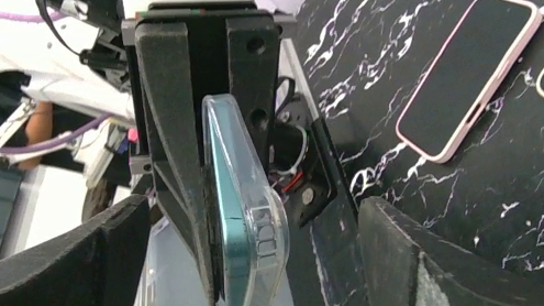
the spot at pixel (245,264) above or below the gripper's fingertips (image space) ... below
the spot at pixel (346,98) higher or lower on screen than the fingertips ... higher
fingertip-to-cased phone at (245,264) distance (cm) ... 2.0
